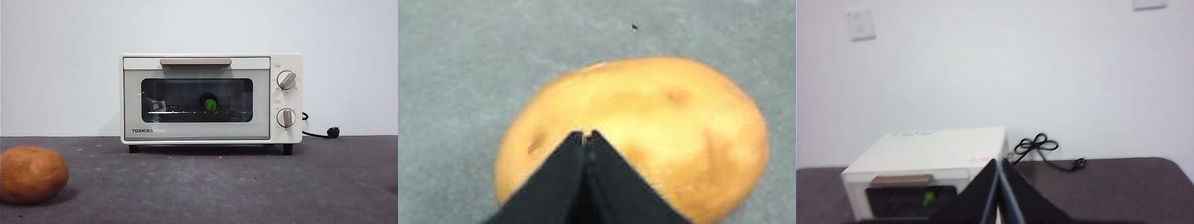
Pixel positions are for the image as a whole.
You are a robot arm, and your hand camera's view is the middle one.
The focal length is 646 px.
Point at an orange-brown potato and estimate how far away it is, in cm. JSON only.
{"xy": [638, 133], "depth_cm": 19.3}
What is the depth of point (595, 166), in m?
0.112
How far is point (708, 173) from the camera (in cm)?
19.7
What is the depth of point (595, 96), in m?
0.206
